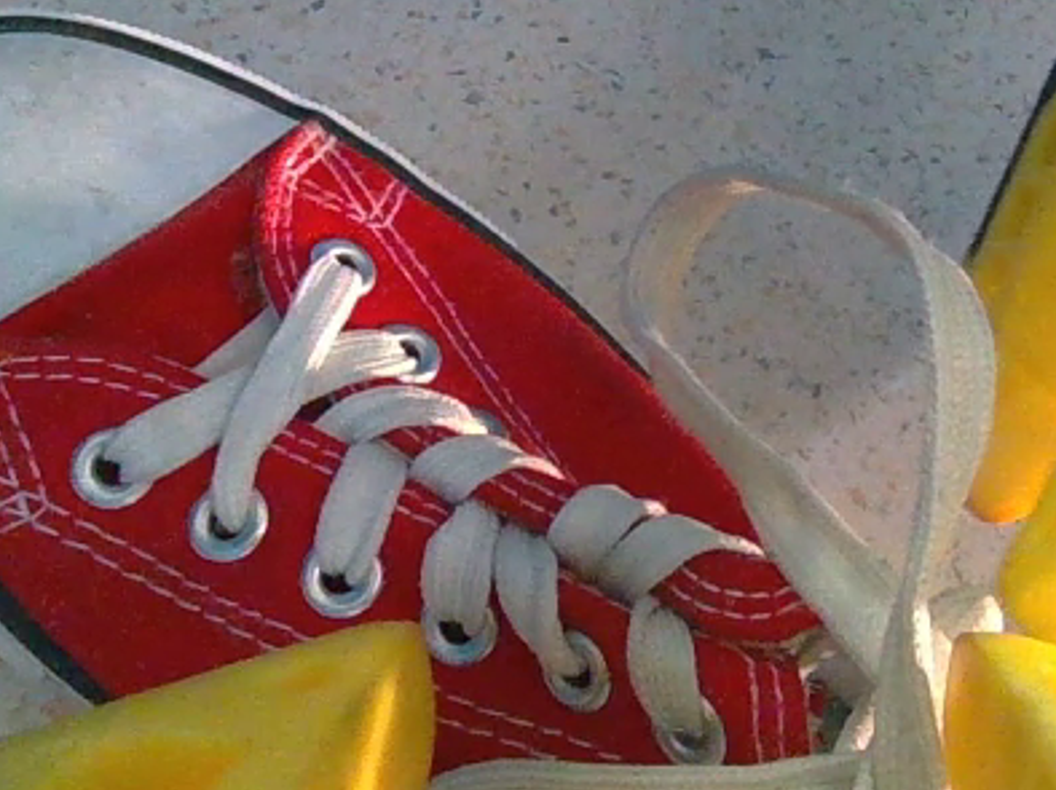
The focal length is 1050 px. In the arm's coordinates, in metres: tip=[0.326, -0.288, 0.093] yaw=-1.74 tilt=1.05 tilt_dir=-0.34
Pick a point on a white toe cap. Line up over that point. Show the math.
White toe cap: at (6, 199)
Going straight down, the gripper lands at: (626, 734)
Gap right in the picture: about -0.084 m
Gap up in the picture: about 0.063 m
Picture right, in the arm's axes = (cos(yaw), sin(yaw)) = (cos(-1.74), sin(-1.74)) = (-0.168, -0.986)
Picture up, in the arm's axes = (-sin(yaw), cos(yaw)) = (0.986, -0.168)
Move = gap right * picture right + gap up * picture up = -0.084 * (-0.168, -0.986) + 0.063 * (0.986, -0.168) = (0.076, 0.072) m
Target = tip + move = (0.326, -0.288) + (0.076, 0.072) = (0.402, -0.216) m
Distance to move = sqrt(0.076^2 + 0.072^2) = 0.105 m
Already lined up (within 0.02 m)? 0.105 >= 0.02, so no
